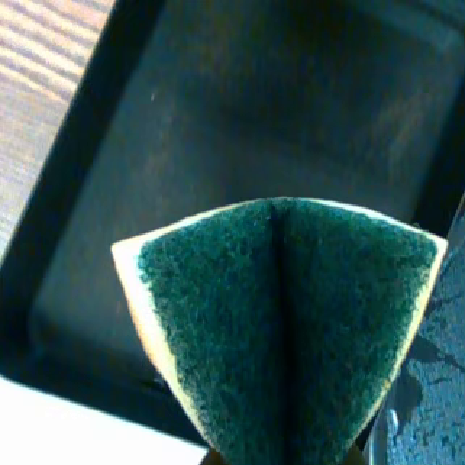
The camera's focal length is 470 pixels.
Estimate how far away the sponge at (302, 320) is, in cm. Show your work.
Physical size ≈ 4.1 cm
Edges: (261, 199), (346, 449)
Apparent size = √((346 - 261)² + (449 - 199)²) = 264 px
Distance from the camera = focal length × physical size / apparent size = 470 × 4.1 / 264 = 7.3 cm
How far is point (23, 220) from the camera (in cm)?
21.2
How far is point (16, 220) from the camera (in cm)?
24.0
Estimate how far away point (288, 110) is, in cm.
26.1
